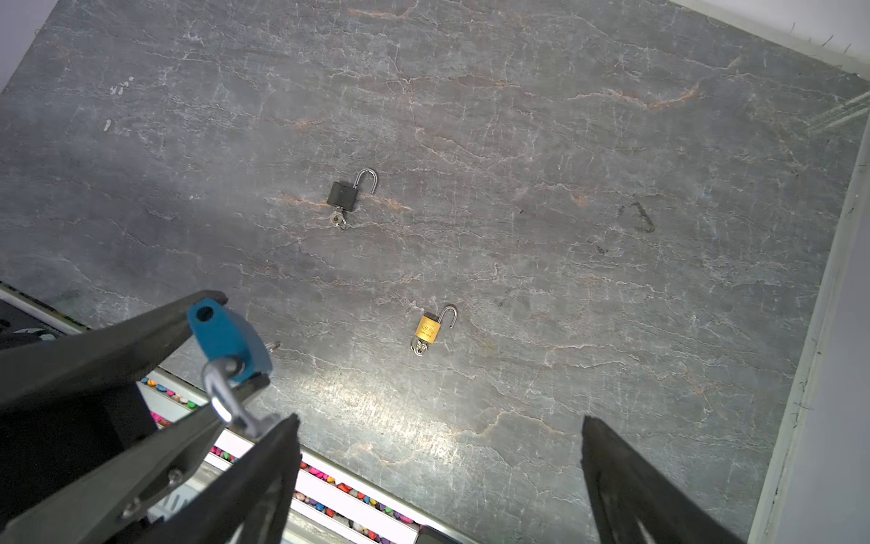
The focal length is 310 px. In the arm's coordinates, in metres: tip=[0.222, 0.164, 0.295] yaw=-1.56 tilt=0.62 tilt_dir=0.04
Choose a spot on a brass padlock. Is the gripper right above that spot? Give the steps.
Brass padlock: pixel (427, 329)
Spot straight below the gripper: (441, 344)
Error right in the picture ≈ -0.017 m
Error up in the picture ≈ 0.016 m
Picture right, in the arm's axes = (cos(yaw), sin(yaw)) = (cos(-1.56), sin(-1.56)) = (0.011, -1.000)
Picture up, in the arm's axes = (-sin(yaw), cos(yaw)) = (1.000, 0.011)
Move = error right · picture right + error up · picture up = -0.017 · (0.011, -1.000) + 0.016 · (1.000, 0.011) = (0.016, 0.017) m
New position = tip + move = (0.222, 0.164) + (0.016, 0.017) = (0.238, 0.181) m
Length of the move = √(0.016² + 0.017²) = 0.023 m
Lined up (within 0.02 m)? 0.023 ≥ 0.02, so no
